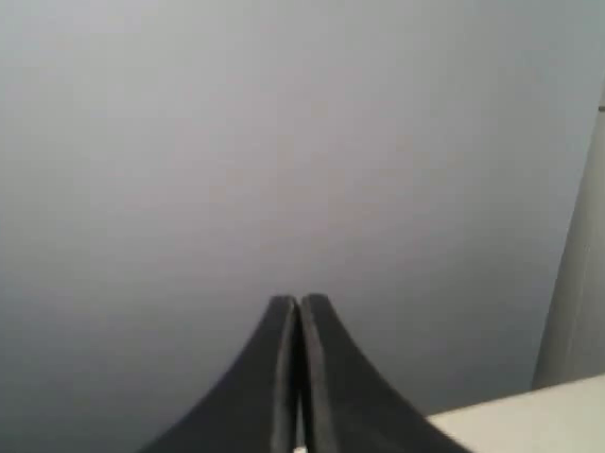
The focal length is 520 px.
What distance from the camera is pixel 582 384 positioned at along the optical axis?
3.025ft

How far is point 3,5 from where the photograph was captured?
0.66 m

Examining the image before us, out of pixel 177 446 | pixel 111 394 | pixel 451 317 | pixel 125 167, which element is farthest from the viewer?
pixel 451 317

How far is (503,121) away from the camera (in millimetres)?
975

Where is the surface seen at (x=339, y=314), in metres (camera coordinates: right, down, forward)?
(0.070, 0.168, 1.014)

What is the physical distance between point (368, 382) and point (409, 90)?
0.87m

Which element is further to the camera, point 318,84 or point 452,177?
point 452,177

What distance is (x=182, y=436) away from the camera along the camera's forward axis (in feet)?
0.22

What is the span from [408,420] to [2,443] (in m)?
1.01

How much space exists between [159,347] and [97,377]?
0.11 m

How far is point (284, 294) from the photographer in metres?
0.96

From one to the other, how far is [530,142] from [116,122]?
75.3cm

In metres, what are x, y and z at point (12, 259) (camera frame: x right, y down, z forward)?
(-0.431, 0.048, 0.780)

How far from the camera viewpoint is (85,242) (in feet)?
2.64

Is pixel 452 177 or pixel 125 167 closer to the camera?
pixel 125 167

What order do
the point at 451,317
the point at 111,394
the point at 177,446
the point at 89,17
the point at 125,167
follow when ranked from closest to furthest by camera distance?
the point at 177,446 < the point at 89,17 < the point at 125,167 < the point at 111,394 < the point at 451,317

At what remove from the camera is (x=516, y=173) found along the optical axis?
1.03 metres

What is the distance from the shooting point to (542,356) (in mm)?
1305

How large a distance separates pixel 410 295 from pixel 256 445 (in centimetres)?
101.8

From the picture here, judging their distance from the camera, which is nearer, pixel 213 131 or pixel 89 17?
pixel 89 17

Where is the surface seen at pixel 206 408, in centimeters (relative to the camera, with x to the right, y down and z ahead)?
(-1.4, 2.6, 7.6)

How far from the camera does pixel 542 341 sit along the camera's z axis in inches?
51.15

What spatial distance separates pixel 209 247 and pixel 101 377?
28.4cm
